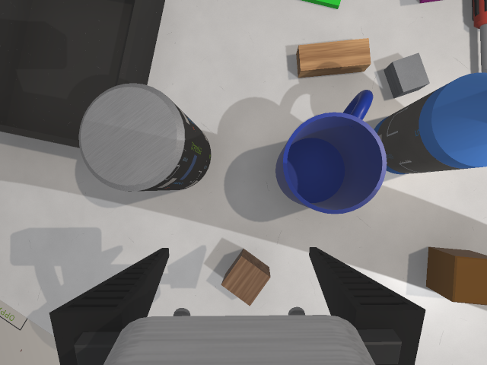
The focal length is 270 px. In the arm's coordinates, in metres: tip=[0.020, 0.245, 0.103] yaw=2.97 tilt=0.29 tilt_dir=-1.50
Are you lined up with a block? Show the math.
Block: at (333, 58)
Spot straight below the gripper: (248, 220)
Gap right in the image ≈ 0.084 m
Gap up in the image ≈ 0.160 m
Image right, in the arm's axes = (cos(yaw), sin(yaw)) = (cos(2.97), sin(2.97)) = (-0.985, 0.171)
Image up, in the arm's axes = (-sin(yaw), cos(yaw)) = (-0.171, -0.985)
Move = gap right · image right + gap up · image up = 0.084 · (-0.985, 0.171) + 0.160 · (-0.171, -0.985) = (-0.110, -0.143) m
Goal = tip + move = (0.020, 0.245) + (-0.110, -0.143) = (-0.090, 0.102) m
Length of the move = √((-0.110)² + (-0.143)²) = 0.180 m
Lined up (within 0.02 m)? 0.180 ≥ 0.02, so no
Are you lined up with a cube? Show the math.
Cube: at (246, 277)
Spot straight below the gripper: (248, 220)
Gap right in the image ≈ -0.001 m
Gap up in the image ≈ -0.049 m
Image right, in the arm's axes = (cos(yaw), sin(yaw)) = (cos(2.97), sin(2.97)) = (-0.985, 0.171)
Image up, in the arm's axes = (-sin(yaw), cos(yaw)) = (-0.171, -0.985)
Move = gap right · image right + gap up · image up = -0.001 · (-0.985, 0.171) + (-0.049) · (-0.171, -0.985) = (0.009, 0.048) m
Goal = tip + move = (0.020, 0.245) + (0.009, 0.048) = (0.029, 0.293) m
Length of the move = √(0.009² + 0.048²) = 0.049 m
Lined up (within 0.02 m)? 0.049 ≥ 0.02, so no
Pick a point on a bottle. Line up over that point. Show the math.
Bottle: at (439, 129)
Spot straight below the gripper: (248, 220)
Gap right in the image ≈ 0.128 m
Gap up in the image ≈ 0.071 m
Image right, in the arm's axes = (cos(yaw), sin(yaw)) = (cos(2.97), sin(2.97)) = (-0.985, 0.171)
Image up, in the arm's axes = (-sin(yaw), cos(yaw)) = (-0.171, -0.985)
Move = gap right · image right + gap up · image up = 0.128 · (-0.985, 0.171) + 0.071 · (-0.171, -0.985) = (-0.138, -0.048) m
Goal = tip + move = (0.020, 0.245) + (-0.138, -0.048) = (-0.118, 0.197) m
Length of the move = √((-0.138)² + (-0.048)²) = 0.146 m
Already lined up (within 0.02 m)? 0.146 ≥ 0.02, so no
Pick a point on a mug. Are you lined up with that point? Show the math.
Mug: at (333, 160)
Spot straight below the gripper: (248, 220)
Gap right in the image ≈ 0.087 m
Gap up in the image ≈ 0.061 m
Image right, in the arm's axes = (cos(yaw), sin(yaw)) = (cos(2.97), sin(2.97)) = (-0.985, 0.171)
Image up, in the arm's axes = (-sin(yaw), cos(yaw)) = (-0.171, -0.985)
Move = gap right · image right + gap up · image up = 0.087 · (-0.985, 0.171) + 0.061 · (-0.171, -0.985) = (-0.096, -0.045) m
Goal = tip + move = (0.020, 0.245) + (-0.096, -0.045) = (-0.076, 0.200) m
Length of the move = √((-0.096)² + (-0.045)²) = 0.106 m
Lined up (within 0.02 m)? 0.106 ≥ 0.02, so no
